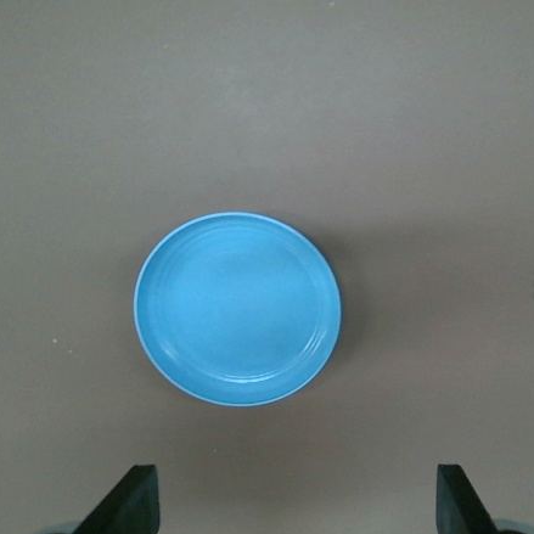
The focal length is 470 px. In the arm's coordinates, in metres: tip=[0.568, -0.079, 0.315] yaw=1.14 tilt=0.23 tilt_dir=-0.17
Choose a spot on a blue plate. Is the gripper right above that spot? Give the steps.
Blue plate: at (240, 303)
Going straight down, the gripper lands at: (298, 263)
Gap right in the image ≈ -0.059 m
Gap up in the image ≈ -0.039 m
Image right, in the arm's axes = (cos(yaw), sin(yaw)) = (cos(1.14), sin(1.14)) = (0.418, 0.909)
Image up, in the arm's axes = (-sin(yaw), cos(yaw)) = (-0.909, 0.418)
Move = gap right × image right + gap up × image up = -0.059 × (0.418, 0.909) + (-0.039) × (-0.909, 0.418) = (0.011, -0.070) m
Goal = tip + move = (0.568, -0.079) + (0.011, -0.070) = (0.579, -0.149) m
Distance to move = √(0.011² + (-0.070)²) = 0.071 m
Lined up (within 0.02 m)? 0.071 ≥ 0.02, so no
